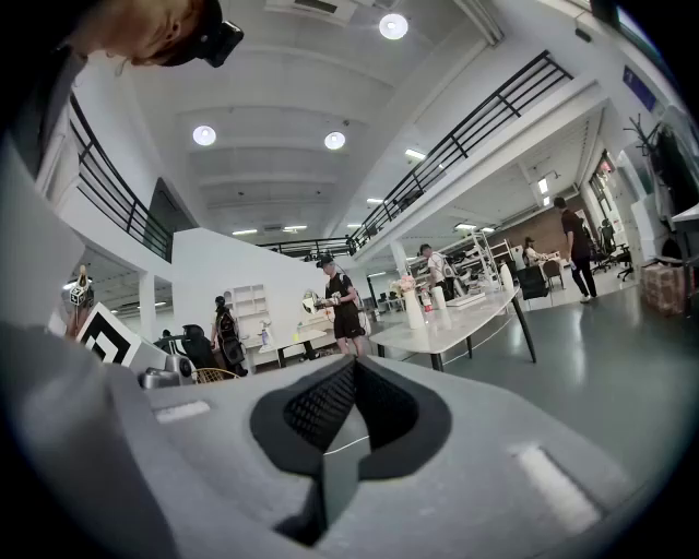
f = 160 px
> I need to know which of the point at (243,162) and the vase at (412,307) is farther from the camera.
The point at (243,162)
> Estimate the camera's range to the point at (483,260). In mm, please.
Approx. 2643 millimetres
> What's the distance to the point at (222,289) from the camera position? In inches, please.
Approx. 128.8 inches
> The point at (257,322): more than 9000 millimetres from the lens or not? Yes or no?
No
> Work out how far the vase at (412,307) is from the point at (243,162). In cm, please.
Approx. 685.1 centimetres
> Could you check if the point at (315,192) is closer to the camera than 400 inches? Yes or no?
Yes
